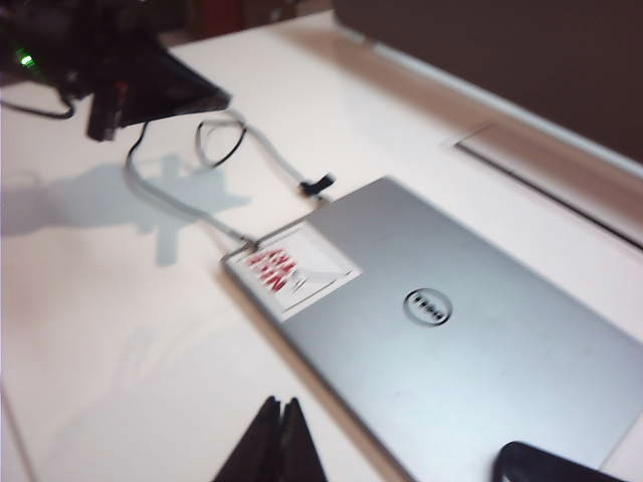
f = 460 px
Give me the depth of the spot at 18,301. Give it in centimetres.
40.8cm
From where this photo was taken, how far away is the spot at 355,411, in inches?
13.0in
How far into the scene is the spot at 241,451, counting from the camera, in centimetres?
8.1cm
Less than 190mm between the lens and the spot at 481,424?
no
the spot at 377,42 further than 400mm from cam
yes
